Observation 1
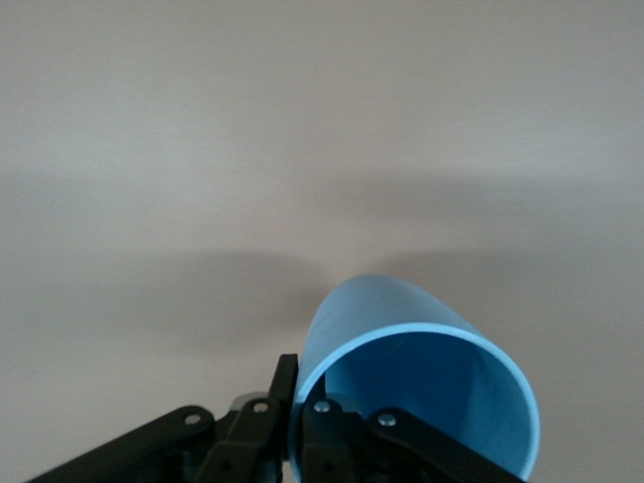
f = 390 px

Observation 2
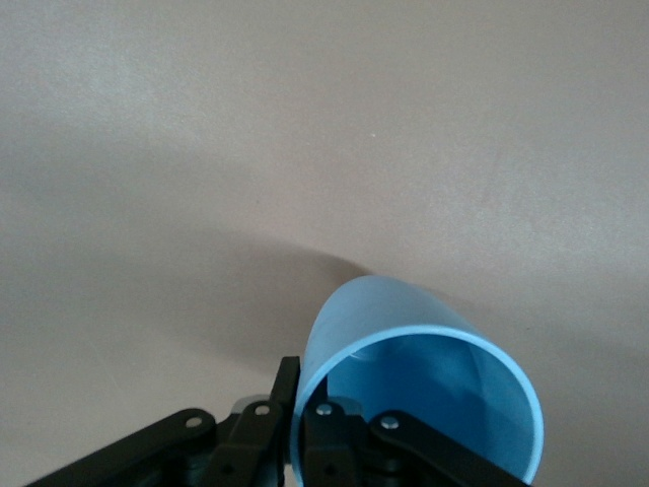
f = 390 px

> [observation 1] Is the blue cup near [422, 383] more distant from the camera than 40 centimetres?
no
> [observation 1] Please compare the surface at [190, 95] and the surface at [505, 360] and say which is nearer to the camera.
the surface at [505, 360]
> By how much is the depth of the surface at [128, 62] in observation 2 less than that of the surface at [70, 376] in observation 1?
7.7 centimetres
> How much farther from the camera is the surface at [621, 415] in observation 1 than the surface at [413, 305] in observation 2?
16.8 centimetres
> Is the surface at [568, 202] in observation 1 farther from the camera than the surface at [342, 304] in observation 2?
yes
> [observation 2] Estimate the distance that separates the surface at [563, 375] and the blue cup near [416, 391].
11.3 centimetres
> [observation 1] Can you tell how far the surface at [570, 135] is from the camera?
27.7 centimetres
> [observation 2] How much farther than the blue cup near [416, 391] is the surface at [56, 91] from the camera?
2.8 centimetres
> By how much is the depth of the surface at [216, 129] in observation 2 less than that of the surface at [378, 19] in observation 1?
3.9 centimetres
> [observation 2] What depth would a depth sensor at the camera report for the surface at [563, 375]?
23.8 centimetres
